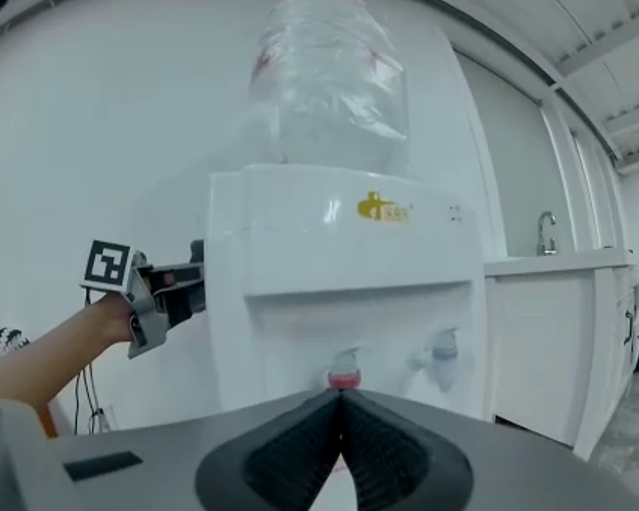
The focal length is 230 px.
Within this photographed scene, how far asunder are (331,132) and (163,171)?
23.06 inches

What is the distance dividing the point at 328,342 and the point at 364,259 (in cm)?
8.1

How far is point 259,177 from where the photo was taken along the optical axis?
0.549 ft

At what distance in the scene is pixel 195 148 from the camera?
61.6 centimetres

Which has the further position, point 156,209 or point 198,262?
point 156,209

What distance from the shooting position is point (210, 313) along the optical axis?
146 mm

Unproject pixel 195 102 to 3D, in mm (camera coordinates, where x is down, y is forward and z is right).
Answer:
(-493, 637, -406)

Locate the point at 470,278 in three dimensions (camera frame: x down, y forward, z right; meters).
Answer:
(0.023, 0.213, 0.162)

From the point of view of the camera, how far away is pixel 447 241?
209mm

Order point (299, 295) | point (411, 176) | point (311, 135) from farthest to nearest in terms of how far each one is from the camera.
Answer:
point (411, 176) → point (311, 135) → point (299, 295)

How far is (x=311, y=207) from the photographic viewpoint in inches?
6.81

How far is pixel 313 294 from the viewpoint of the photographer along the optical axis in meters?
0.195

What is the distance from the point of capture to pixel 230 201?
0.525 ft

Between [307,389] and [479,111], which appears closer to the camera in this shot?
[307,389]

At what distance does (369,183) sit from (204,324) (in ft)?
1.797

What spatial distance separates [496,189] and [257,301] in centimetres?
112.2

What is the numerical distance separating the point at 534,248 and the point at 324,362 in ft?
4.645

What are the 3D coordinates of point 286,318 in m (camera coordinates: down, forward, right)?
(0.052, 0.186, -0.028)

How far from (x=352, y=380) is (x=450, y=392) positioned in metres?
0.173

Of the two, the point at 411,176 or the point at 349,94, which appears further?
the point at 411,176

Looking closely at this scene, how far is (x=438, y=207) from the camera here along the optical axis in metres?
0.212

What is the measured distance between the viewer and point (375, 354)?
206 millimetres

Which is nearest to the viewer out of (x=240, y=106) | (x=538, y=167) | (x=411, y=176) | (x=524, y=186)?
(x=240, y=106)
